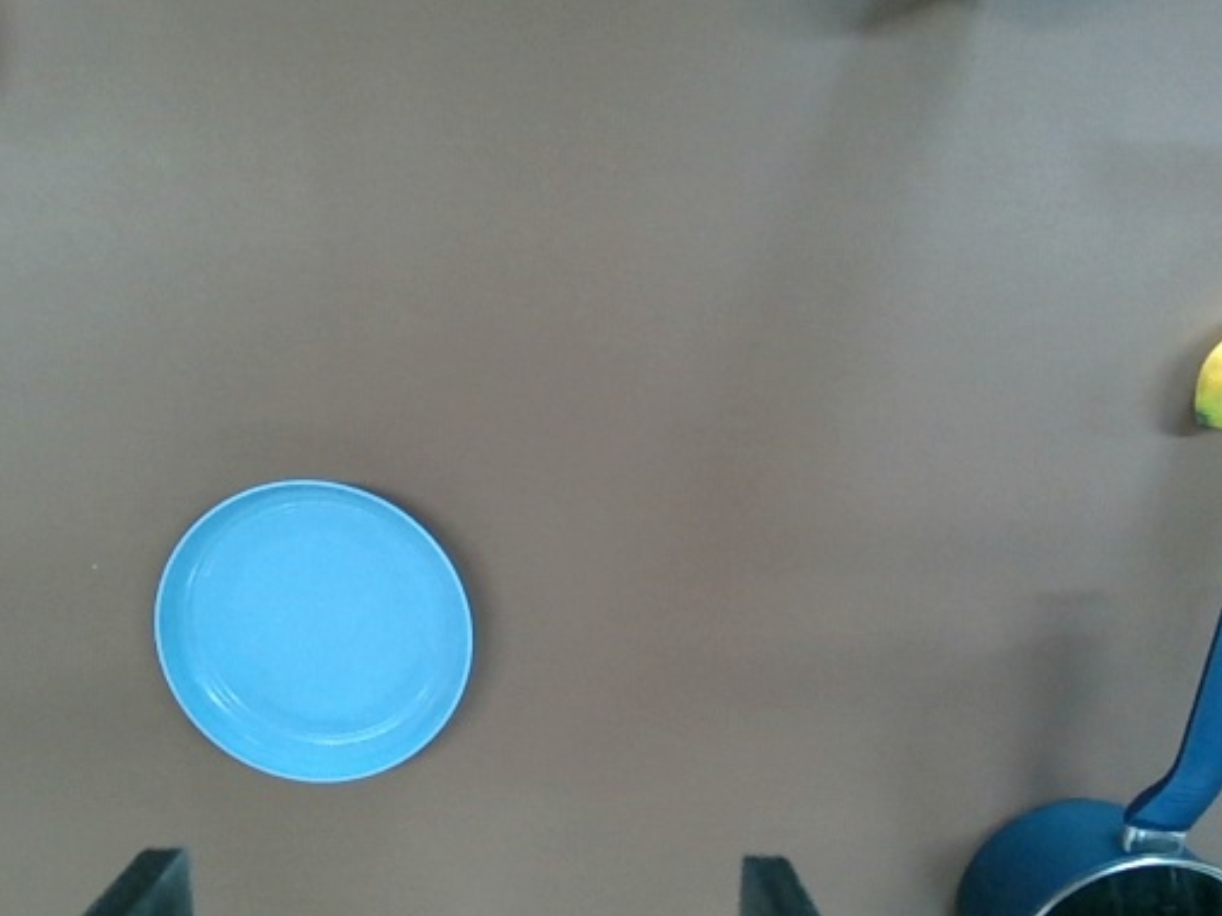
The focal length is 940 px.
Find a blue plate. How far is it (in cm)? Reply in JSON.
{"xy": [314, 618], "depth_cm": 59.9}
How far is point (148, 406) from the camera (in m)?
0.57
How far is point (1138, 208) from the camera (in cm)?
54.8
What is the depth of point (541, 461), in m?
0.58
